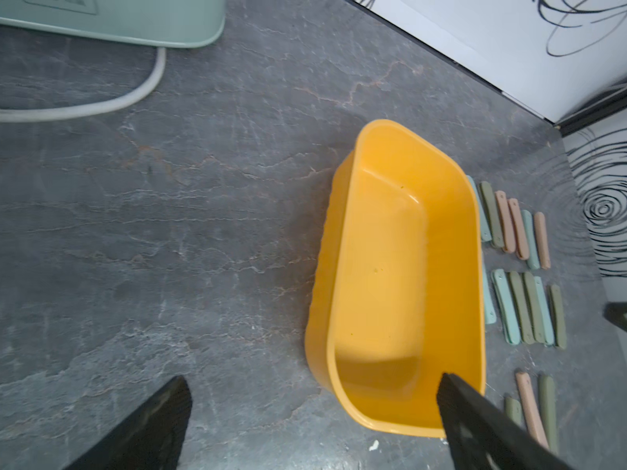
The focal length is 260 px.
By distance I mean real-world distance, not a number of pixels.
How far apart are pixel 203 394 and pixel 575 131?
0.956 metres

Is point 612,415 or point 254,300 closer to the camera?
point 254,300

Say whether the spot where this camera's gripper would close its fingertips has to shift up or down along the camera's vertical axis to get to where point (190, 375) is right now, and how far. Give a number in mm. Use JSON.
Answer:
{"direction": "down", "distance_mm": 44}

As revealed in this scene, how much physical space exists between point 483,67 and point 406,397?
61.0 centimetres

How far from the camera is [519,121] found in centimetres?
55.4

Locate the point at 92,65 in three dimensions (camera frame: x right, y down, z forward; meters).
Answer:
(-0.175, -0.126, 0.208)

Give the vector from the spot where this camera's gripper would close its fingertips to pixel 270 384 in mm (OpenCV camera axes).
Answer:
(-34, 62, 117)

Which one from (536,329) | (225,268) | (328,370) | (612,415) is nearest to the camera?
(328,370)

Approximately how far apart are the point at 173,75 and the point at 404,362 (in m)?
0.340

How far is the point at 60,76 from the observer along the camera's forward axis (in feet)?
0.644

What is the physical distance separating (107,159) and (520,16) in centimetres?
66.2

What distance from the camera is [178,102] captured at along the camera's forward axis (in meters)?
0.232

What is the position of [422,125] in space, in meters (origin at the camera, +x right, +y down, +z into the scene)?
(0.161, -0.152, 0.391)

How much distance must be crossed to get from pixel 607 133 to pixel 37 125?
0.995 meters

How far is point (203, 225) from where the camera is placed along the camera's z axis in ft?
0.715

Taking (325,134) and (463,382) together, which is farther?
(325,134)

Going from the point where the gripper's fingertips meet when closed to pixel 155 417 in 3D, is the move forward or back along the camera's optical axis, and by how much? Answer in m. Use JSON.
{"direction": "back", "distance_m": 0.021}

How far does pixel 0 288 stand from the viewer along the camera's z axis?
157 millimetres

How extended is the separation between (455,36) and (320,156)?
1.356ft

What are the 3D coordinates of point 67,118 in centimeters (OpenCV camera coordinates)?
(-17.1, -7.6, 18.3)

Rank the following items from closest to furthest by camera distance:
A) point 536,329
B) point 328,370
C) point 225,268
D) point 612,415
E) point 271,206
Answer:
point 328,370, point 225,268, point 271,206, point 536,329, point 612,415

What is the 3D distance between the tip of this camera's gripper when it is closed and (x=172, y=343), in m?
0.140

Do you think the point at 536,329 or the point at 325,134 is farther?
the point at 536,329

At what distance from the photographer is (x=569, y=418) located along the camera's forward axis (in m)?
0.383

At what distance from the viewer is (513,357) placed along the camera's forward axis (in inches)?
14.10

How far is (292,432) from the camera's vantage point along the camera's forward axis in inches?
8.27

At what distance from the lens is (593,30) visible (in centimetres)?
49.8
